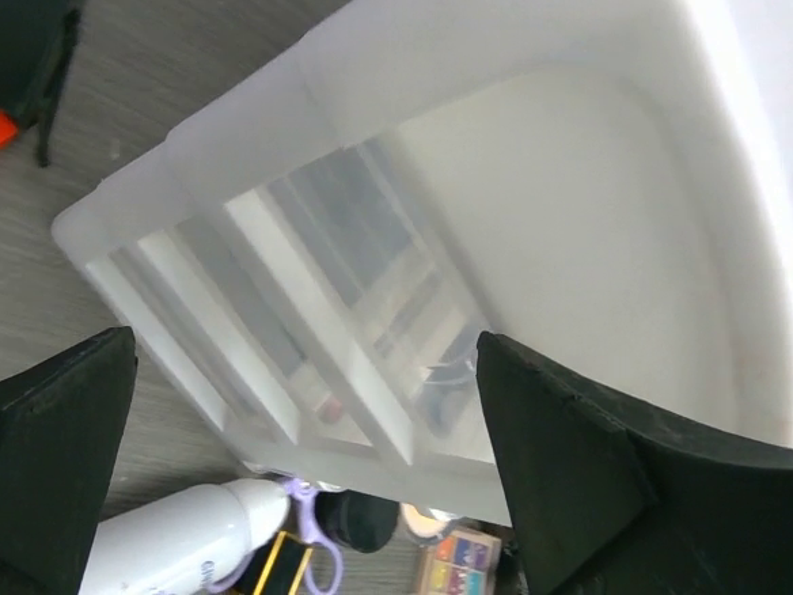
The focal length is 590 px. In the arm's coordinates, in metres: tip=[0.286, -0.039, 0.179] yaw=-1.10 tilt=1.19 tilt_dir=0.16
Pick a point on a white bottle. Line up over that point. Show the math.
White bottle: at (173, 546)
Going straight down, the gripper lands at: (98, 368)
Gap right in the image: about 0.025 m
Gap up in the image: about -0.076 m
Image right, in the arm's axes = (cos(yaw), sin(yaw)) = (cos(-1.10), sin(-1.10)) = (0.454, -0.891)
Image up, in the arm's axes = (-sin(yaw), cos(yaw)) = (0.891, 0.454)
Move = gap right * image right + gap up * image up = 0.025 * (0.454, -0.891) + (-0.076) * (0.891, 0.454) = (-0.056, -0.057) m
Target = tip + move = (0.286, -0.039) + (-0.056, -0.057) = (0.230, -0.096) m
Distance to move = sqrt((-0.056)^2 + (-0.057)^2) = 0.080 m
Lined up already (within 0.02 m)? 0.080 >= 0.02, so no
